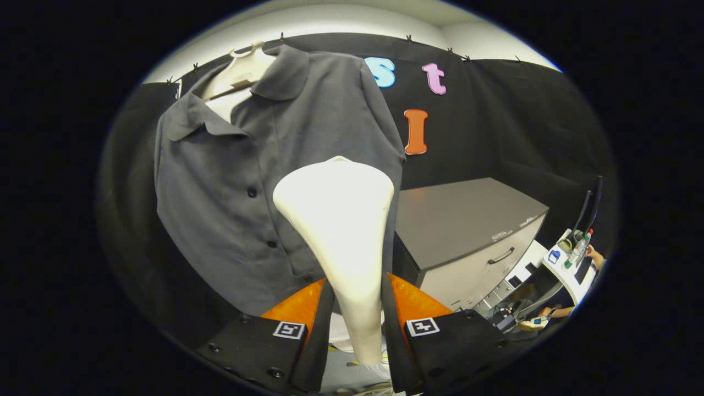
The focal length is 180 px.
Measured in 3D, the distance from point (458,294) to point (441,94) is 1.351 m.
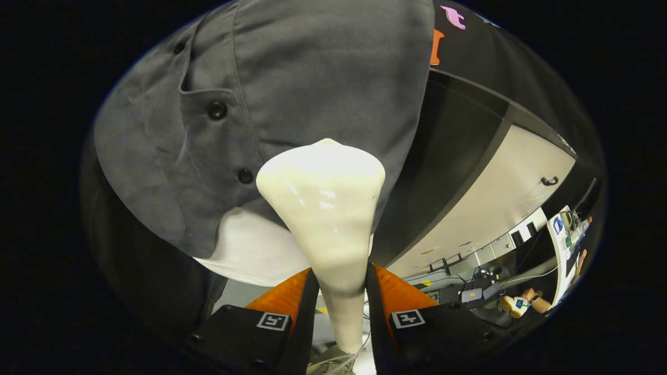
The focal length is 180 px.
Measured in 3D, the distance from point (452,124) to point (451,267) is 1.302 m.
